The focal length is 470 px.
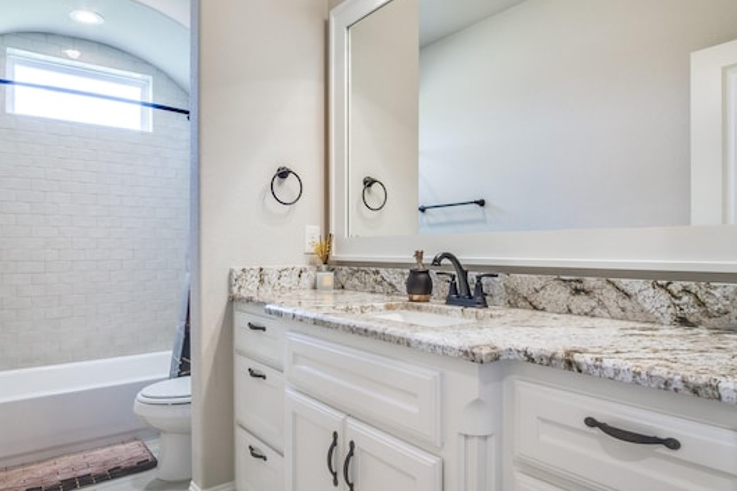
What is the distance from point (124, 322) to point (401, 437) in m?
3.03

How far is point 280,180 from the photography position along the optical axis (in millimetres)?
2079

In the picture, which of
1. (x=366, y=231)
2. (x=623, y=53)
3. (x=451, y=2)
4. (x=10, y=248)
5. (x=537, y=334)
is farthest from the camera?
(x=10, y=248)

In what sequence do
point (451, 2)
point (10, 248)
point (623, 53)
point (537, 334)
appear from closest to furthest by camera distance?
point (537, 334), point (623, 53), point (451, 2), point (10, 248)

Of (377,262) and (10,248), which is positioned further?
(10,248)

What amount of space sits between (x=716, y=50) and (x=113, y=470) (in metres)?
2.78

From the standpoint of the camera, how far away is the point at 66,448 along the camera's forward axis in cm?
246

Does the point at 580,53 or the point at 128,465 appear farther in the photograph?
the point at 128,465

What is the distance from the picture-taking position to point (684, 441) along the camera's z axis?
66 centimetres

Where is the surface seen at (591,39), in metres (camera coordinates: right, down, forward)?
(0.64, -0.59, 1.37)

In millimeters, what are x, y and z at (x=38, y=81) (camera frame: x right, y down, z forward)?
(-2223, -1104, 3243)

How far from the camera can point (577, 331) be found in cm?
102

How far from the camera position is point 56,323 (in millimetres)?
3200

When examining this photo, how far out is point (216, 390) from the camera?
1.89 meters

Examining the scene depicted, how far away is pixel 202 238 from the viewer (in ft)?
6.07

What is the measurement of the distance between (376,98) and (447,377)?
1.49 metres

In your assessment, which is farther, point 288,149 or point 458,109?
point 288,149

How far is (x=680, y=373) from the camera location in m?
0.66

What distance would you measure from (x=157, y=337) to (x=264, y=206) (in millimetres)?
2122

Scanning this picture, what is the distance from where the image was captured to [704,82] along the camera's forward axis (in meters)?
1.12

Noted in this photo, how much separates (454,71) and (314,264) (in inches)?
40.1

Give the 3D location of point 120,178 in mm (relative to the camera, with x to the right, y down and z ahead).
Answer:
(-1775, -477, 3425)

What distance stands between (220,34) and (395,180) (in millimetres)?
910
